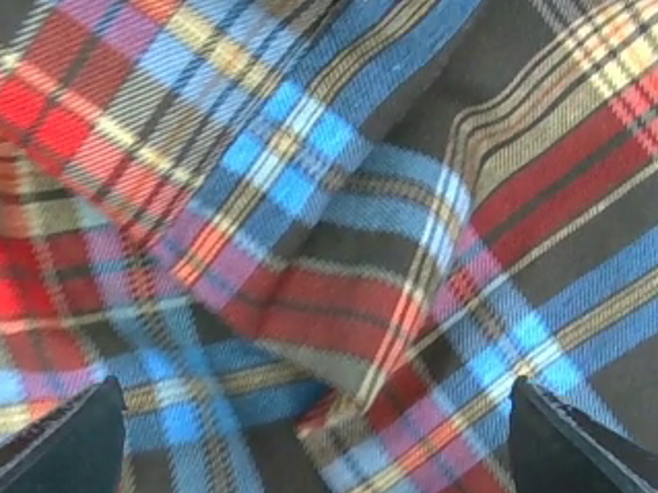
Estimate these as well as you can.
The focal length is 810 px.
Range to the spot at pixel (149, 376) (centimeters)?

about 16.9 centimeters

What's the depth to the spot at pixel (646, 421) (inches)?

about 7.2 inches

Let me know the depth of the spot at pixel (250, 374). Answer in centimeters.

about 19.2 centimeters

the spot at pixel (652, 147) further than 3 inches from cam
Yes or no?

yes

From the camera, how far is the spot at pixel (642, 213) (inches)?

about 7.0 inches

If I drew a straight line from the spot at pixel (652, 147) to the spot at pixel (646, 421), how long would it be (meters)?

about 0.062 meters

